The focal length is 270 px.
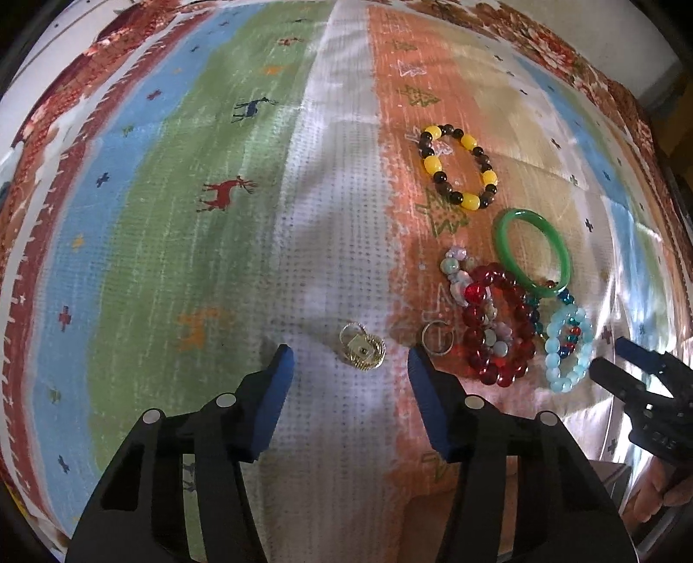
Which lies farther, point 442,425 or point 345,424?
point 345,424

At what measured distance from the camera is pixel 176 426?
61mm

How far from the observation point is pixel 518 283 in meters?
0.157

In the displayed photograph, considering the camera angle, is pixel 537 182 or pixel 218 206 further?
pixel 537 182

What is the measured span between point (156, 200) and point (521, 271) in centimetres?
25.3

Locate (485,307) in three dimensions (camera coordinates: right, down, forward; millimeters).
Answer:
(83, 13, 149)

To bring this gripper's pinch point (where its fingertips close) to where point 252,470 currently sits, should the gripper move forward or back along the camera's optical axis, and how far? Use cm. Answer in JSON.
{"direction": "back", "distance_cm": 2.8}

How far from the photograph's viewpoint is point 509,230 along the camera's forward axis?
0.569ft

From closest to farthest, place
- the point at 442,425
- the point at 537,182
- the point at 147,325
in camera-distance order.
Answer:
the point at 442,425, the point at 147,325, the point at 537,182

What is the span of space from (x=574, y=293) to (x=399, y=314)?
167 mm

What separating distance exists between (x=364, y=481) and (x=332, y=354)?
73 mm

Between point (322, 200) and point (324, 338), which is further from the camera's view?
point (322, 200)

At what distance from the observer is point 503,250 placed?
16.2 centimetres

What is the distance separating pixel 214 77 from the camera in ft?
0.582

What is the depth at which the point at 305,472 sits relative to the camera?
10.9cm

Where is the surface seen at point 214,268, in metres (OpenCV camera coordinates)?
(-0.074, -0.010, 0.131)

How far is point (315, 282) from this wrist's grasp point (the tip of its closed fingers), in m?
0.042

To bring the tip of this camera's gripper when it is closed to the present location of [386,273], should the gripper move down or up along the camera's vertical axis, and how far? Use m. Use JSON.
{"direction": "up", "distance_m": 0.042}

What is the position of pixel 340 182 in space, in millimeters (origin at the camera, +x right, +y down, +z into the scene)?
(-7, -65, 157)

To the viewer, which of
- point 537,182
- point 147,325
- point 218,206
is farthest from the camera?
point 537,182

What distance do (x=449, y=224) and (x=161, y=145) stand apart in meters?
0.228

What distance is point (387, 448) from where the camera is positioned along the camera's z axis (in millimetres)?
121

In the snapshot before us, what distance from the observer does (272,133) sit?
0.530ft

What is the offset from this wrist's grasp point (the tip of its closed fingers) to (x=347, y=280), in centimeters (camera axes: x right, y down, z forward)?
(-0.2, -3.8, 1.0)

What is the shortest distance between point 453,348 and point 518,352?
5.3cm

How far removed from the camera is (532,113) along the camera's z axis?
0.235 meters

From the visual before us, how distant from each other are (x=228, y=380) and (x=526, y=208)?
0.245m
